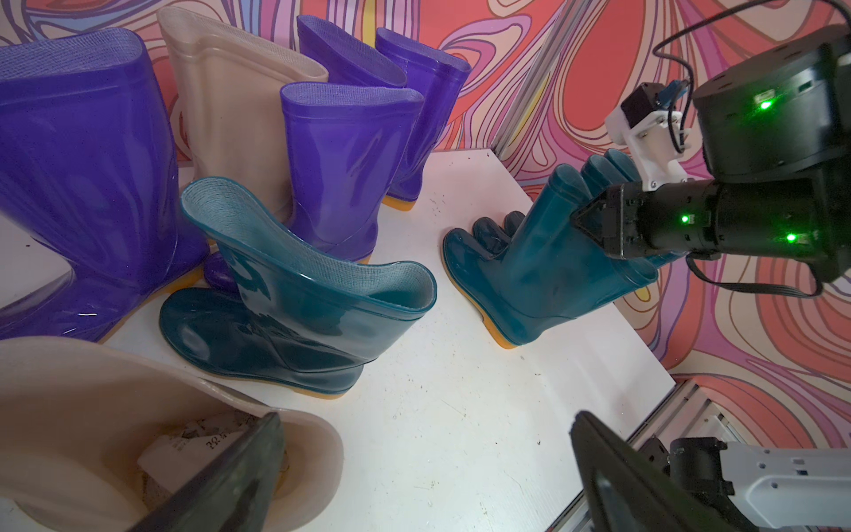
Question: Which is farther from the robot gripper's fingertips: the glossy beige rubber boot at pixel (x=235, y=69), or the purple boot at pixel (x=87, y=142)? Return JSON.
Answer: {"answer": "glossy beige rubber boot"}

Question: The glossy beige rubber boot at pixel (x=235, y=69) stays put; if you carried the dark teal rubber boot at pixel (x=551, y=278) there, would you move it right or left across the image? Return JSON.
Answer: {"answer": "left"}

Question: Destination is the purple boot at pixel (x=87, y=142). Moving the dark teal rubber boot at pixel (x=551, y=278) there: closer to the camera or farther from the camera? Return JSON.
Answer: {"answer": "closer"}

